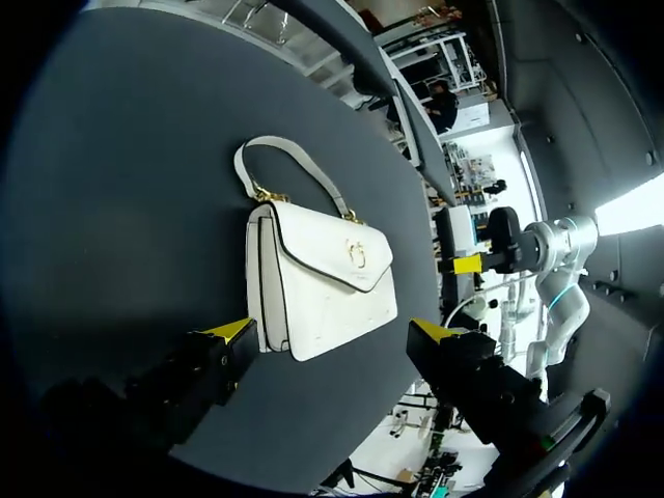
The segment joining the surface at 334,157 and the surface at 468,252 has a length of 147.0 cm.
The estimated depth of the surface at 386,271 from the camera is 30.2 cm.
From the surface at 154,249 to the surface at 386,271 it is 27.8 cm.
Measured in 3D, the distance from the surface at 417,418 to the surface at 310,356 is 308.8 cm.
The surface at 468,252 sits 140.4 cm from the camera.
Along the camera's viewing axis, the surface at 334,157 is 35.2 cm out.
The surface at 310,356 is at a depth of 16.8 cm.
